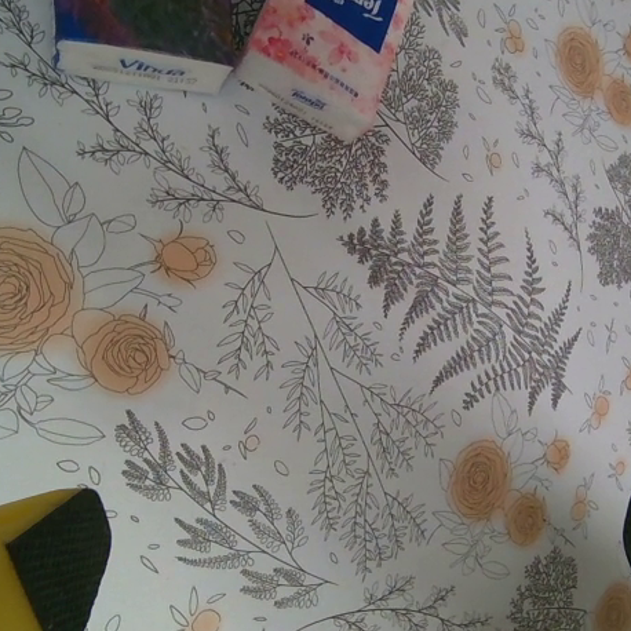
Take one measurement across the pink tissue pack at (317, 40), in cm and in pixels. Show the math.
Real size ~ 5.3 cm
Edges: (257, 21), (392, 65)
Size in pixels = sqrt((392 - 257)**2 + (65 - 21)**2) = 142 px
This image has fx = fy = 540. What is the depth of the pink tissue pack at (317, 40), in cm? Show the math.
Depth = focal length * real size / size in pixels = 540 * 5.3 / 142 = 20.2 cm
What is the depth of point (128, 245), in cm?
18.4
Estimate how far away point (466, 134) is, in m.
0.260
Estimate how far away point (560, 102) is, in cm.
29.5
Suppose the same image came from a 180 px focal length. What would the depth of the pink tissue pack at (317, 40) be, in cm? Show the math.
Depth = focal length * real size / size in pixels = 180 * 5.3 / 142 = 6.7 cm
